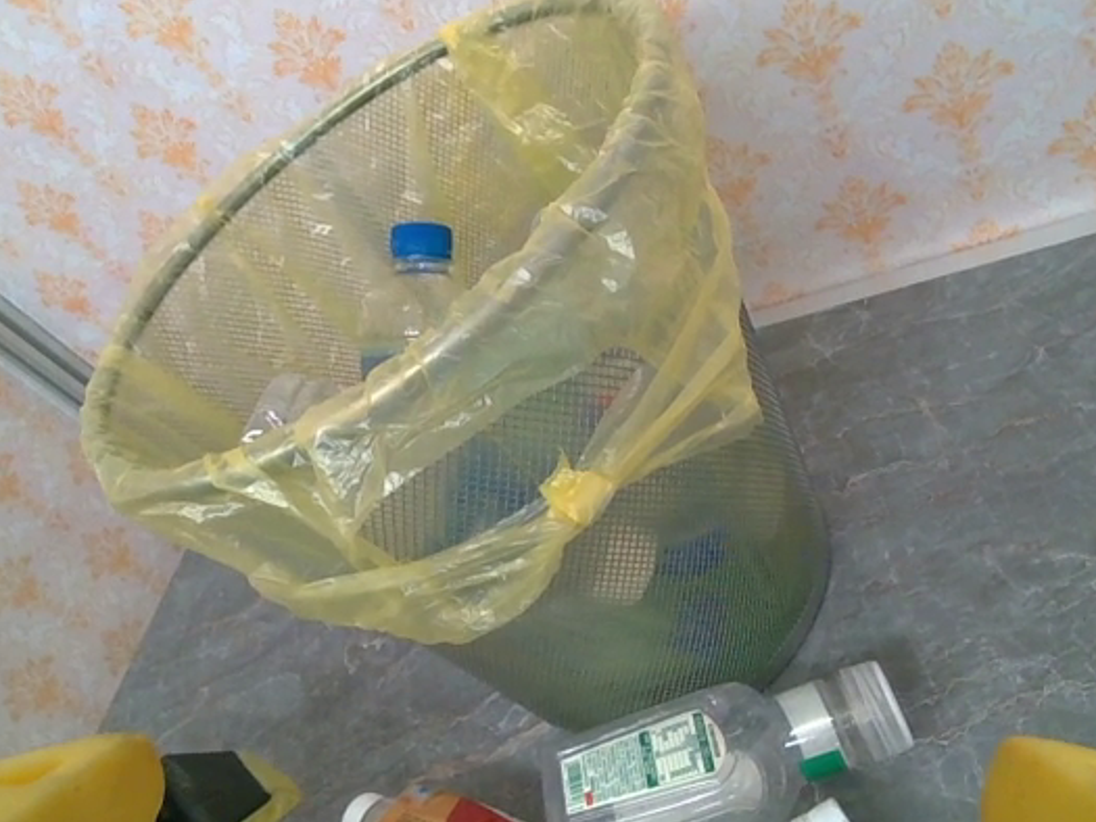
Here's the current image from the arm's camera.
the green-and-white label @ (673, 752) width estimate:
26 millimeters.
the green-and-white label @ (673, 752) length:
75 millimeters.
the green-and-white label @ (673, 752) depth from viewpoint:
356 millimeters.
